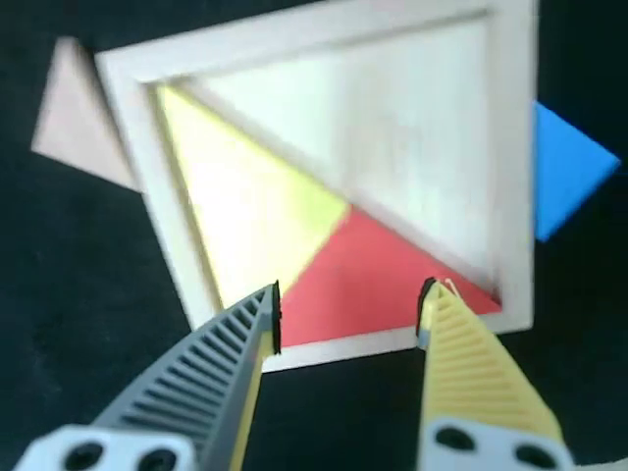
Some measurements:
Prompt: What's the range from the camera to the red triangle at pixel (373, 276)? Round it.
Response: About 16 cm

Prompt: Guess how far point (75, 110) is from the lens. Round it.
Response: About 13 cm

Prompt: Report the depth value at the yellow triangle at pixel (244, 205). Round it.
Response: About 15 cm

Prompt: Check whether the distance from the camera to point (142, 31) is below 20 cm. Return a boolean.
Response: True

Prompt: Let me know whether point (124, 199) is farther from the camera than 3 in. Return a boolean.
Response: True

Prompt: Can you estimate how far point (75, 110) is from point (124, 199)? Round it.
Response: About 3 cm

